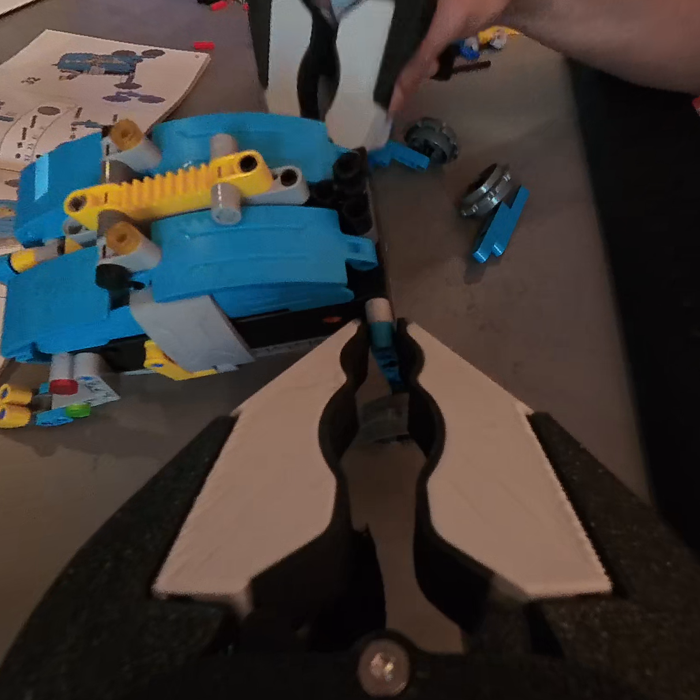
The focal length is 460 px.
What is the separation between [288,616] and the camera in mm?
69

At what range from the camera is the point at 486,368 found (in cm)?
22.8

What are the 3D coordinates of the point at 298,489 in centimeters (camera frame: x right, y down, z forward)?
(-0.8, 2.4, 7.8)

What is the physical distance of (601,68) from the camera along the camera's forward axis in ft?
1.151

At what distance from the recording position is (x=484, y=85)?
1.349ft

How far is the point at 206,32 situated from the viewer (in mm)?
425

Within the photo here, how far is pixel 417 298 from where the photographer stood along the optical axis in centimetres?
25.4

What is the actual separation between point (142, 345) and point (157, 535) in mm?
97

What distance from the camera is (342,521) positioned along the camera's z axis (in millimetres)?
72

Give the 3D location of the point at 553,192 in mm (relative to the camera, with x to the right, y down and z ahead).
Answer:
(146, -111, 322)

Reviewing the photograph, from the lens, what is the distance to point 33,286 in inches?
5.83

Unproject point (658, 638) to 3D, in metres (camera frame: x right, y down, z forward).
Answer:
(0.039, 0.036, 0.053)

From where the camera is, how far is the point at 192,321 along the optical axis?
0.136 m
